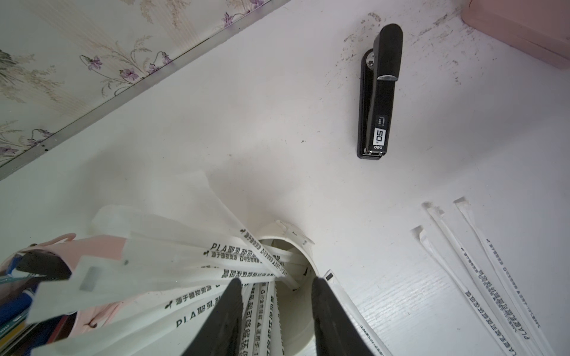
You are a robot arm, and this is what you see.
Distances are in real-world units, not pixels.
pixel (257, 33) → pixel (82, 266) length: 34 centimetres
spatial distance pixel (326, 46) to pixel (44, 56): 38 centimetres
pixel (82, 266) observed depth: 9 centimetres
